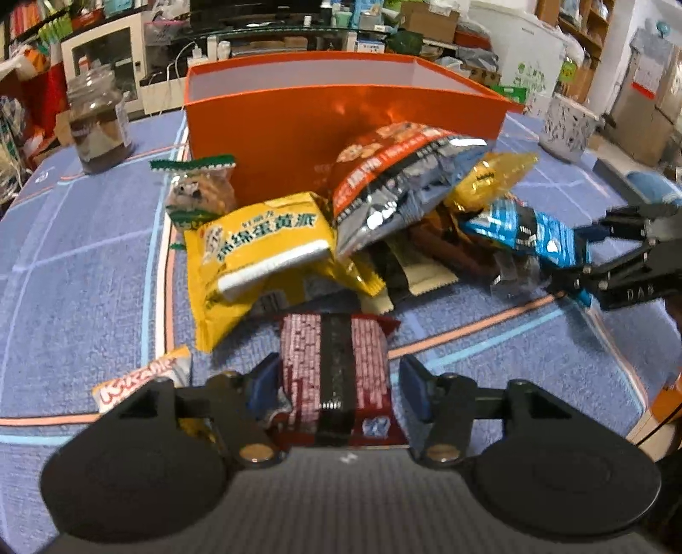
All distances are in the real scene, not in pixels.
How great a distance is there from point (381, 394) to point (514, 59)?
2.090m

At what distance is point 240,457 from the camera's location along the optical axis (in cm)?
5.7

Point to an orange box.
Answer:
(341, 124)

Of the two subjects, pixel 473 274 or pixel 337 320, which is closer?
pixel 337 320

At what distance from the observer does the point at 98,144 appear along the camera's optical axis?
257mm

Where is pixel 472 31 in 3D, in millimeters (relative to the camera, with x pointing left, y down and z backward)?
(-685, -1430, -1285)

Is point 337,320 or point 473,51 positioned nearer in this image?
point 337,320

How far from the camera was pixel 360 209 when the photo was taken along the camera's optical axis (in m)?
0.153

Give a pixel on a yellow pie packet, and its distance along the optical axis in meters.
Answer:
(255,252), 0.158 meters

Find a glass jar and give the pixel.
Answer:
(100,124)

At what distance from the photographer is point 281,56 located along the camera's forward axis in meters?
0.280

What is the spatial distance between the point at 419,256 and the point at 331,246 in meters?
0.072

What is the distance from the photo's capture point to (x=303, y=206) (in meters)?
0.174

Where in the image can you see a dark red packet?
(336, 370)

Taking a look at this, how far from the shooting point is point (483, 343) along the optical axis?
7.39 inches

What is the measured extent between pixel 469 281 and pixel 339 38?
159.8cm

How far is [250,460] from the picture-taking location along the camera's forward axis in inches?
2.23

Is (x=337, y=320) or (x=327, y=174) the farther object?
(x=327, y=174)

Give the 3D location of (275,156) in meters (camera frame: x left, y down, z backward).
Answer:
(0.054, -0.089, -0.205)

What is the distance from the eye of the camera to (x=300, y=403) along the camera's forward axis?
0.391 ft

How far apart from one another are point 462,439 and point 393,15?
2019 mm

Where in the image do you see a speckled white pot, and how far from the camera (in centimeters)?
[566, 128], 40.2 centimeters
